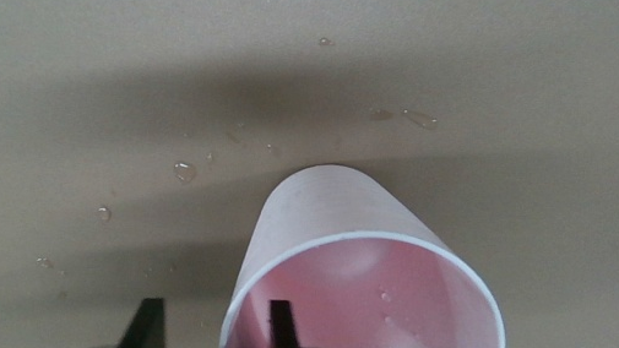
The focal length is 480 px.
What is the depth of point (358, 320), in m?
0.188
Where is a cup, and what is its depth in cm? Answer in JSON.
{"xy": [381, 297], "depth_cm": 19.1}
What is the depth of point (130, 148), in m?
0.200
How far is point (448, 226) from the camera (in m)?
0.206
